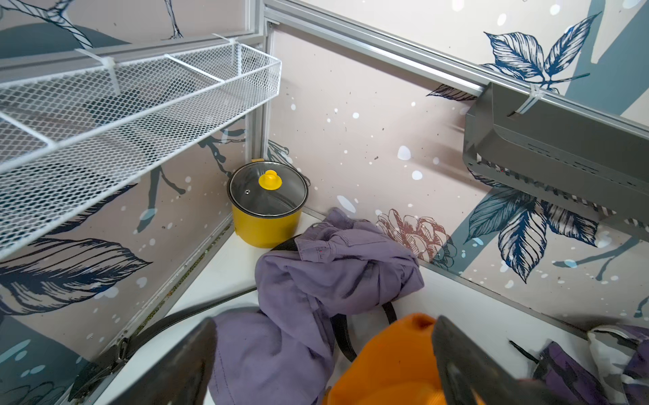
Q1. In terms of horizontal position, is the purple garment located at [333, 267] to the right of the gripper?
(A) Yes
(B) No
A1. A

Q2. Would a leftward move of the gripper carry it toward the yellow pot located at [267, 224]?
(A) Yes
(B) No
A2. A

